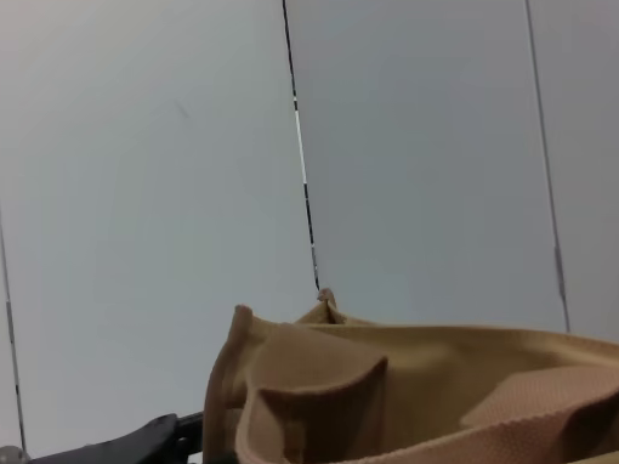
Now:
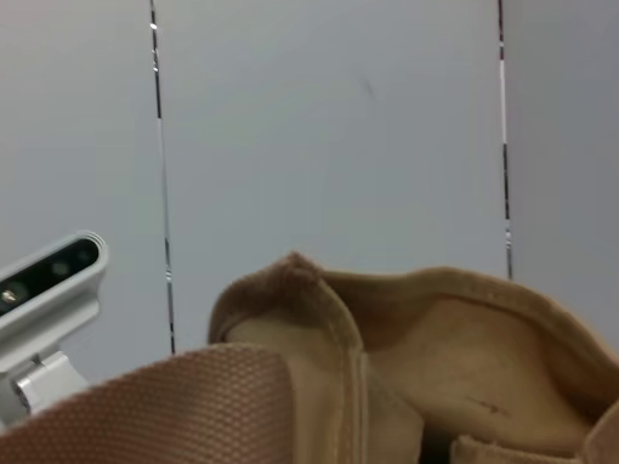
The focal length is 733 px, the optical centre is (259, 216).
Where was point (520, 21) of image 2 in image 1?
[306, 56]
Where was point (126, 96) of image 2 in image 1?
out of view
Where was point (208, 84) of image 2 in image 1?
[39, 112]
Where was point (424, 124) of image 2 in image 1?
[236, 144]
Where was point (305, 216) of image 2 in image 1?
[139, 230]
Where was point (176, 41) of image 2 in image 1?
[6, 74]
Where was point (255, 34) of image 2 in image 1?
[81, 67]
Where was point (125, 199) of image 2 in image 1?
out of view
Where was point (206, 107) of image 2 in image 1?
[39, 134]
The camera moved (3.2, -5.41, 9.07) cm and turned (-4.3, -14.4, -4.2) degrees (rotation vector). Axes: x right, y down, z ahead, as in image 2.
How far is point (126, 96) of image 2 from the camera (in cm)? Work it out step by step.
In image 1: out of view, so can't triangulate
Depth ≈ 77.5 cm
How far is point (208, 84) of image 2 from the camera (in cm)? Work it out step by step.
In image 1: (39, 112)
Lens distortion: small
Corrected for the turn = (39, 112) rotated by (4.3, 14.4, 4.2) degrees = (238, 52)
Disparity in y = 52 − 84 = -32 px
Pixels from centre = 52 − 216 = -164 px
Depth = (focal length × move down − pixels from centre × move ahead) ÷ disparity = (733 × (-5.41) − (-164) × 9.07) ÷ (-32) = (-3965.53 − (-1487.48)) ÷ (-32) = -2478.05 ÷ (-32) = 77.4 cm
